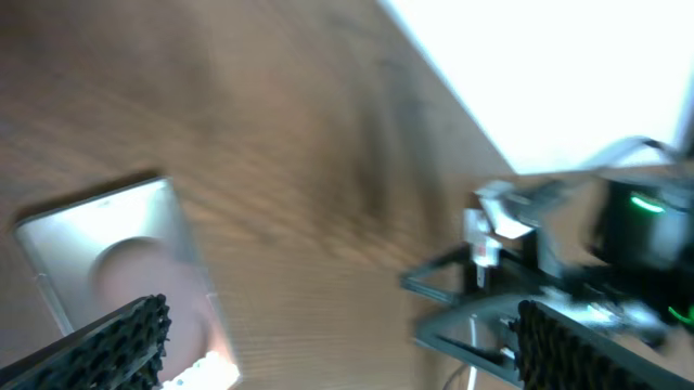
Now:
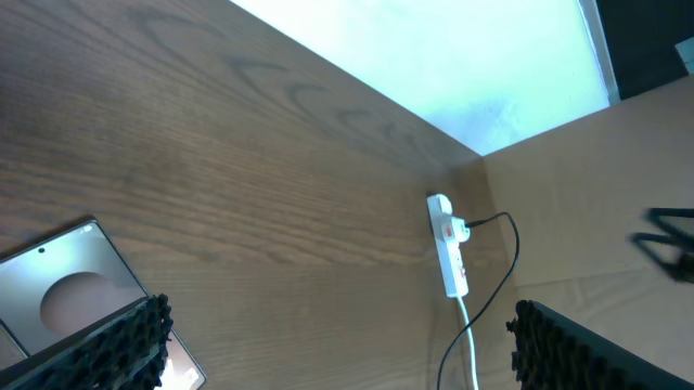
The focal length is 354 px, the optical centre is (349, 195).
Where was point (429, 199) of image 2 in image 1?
[468, 211]
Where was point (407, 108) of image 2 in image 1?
[469, 111]
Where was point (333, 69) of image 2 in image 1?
[417, 51]
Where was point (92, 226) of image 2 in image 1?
[163, 184]
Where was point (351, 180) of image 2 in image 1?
[408, 178]
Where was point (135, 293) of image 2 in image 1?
[191, 269]
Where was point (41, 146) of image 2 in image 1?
[124, 73]
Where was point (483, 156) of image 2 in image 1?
[520, 175]
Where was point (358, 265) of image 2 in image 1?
[395, 271]
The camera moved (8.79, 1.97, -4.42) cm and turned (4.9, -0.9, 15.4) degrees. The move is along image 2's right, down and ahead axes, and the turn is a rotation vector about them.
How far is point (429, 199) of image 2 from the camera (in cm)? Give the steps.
In image 1: (468, 211)
Lens distortion: small
Corrected for the turn = (468, 211) rotated by (-4.9, 0.9, -15.4) degrees = (479, 208)
Parallax in x = 479 - 429 = 50 px
Pixels from centre = 479 - 349 = 130 px
Depth = (focal length * move right - pixels from centre * move ahead) / parallax = (354 * 8.79 - 130 * (-4.42)) / 50 = (3111.66 - (-574.6)) / 50 = 3686.26 / 50 = 73.7 cm
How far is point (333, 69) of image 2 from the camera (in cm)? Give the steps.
In image 1: (417, 51)
Lens distortion: small
Corrected for the turn = (417, 51) rotated by (-4.9, 0.9, -15.4) degrees = (385, 72)
Parallax in x = 385 - 333 = 52 px
Pixels from centre = 385 - 349 = 36 px
Depth = (focal length * move right - pixels from centre * move ahead) / parallax = (354 * 8.79 - 36 * (-4.42)) / 52 = (3111.66 - (-159.12)) / 52 = 3270.78 / 52 = 62.9 cm
